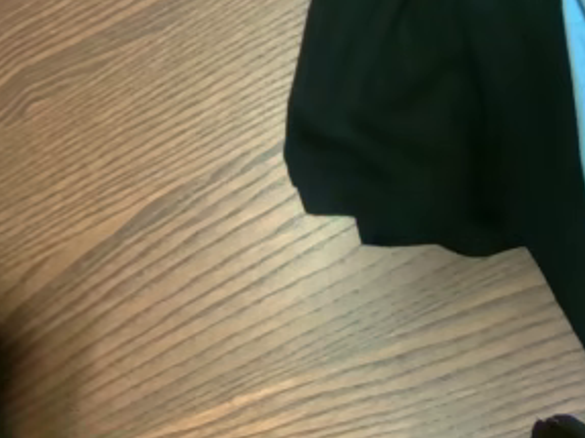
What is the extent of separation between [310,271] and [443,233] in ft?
0.24

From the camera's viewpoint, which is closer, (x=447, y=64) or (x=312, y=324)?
(x=447, y=64)

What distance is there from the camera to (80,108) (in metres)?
0.36

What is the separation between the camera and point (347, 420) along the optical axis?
0.36 metres

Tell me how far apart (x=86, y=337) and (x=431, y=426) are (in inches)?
7.90

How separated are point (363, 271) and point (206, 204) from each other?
0.300 feet

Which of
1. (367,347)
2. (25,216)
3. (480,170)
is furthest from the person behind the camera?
(25,216)

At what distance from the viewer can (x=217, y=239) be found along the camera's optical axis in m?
0.36

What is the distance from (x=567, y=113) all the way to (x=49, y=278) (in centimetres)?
29.1

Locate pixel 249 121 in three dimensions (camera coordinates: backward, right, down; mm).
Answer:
(-348, -23, -52)

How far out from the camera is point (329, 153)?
0.33 m

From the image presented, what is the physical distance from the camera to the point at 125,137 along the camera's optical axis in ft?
1.19

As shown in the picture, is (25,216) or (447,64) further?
(25,216)

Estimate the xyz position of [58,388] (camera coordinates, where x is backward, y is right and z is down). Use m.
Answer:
(-0.395, -0.142, 0.103)

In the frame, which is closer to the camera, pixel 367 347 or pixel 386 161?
pixel 386 161

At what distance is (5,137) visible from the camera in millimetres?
377

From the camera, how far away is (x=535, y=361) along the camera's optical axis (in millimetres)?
337

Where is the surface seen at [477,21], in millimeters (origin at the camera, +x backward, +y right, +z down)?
(-300, 83, -89)

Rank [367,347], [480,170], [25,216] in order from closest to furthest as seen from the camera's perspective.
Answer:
[480,170], [367,347], [25,216]

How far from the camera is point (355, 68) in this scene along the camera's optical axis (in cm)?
32.0

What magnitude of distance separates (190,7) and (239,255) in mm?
135

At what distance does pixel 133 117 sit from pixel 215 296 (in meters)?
0.11

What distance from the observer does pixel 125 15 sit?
35.2 cm
